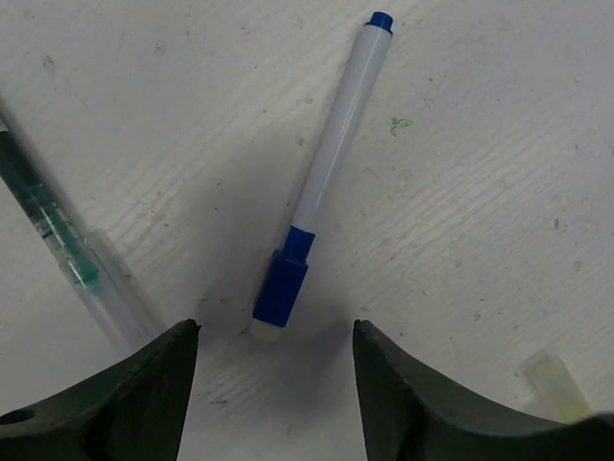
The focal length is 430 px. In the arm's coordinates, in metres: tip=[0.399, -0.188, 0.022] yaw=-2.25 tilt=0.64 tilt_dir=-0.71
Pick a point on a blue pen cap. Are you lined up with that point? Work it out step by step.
Blue pen cap: at (281, 287)
Spot straight below the gripper: (277, 326)
Error right in the image ~ 0.001 m
Error up in the image ~ 0.015 m
Image right, in the arm's axes = (cos(yaw), sin(yaw)) = (cos(-2.25), sin(-2.25)) = (-0.628, -0.778)
Image up, in the arm's axes = (-sin(yaw), cos(yaw)) = (0.778, -0.628)
Move = error right * image right + error up * image up = 0.001 * (-0.628, -0.778) + 0.015 * (0.778, -0.628) = (0.011, -0.010) m
New position = tip + move = (0.399, -0.188) + (0.011, -0.010) = (0.410, -0.198) m
Length of the move = sqrt(0.011**2 + (-0.010)**2) = 0.015 m
Lined up (within 0.02 m)? 0.015 < 0.02, so yes
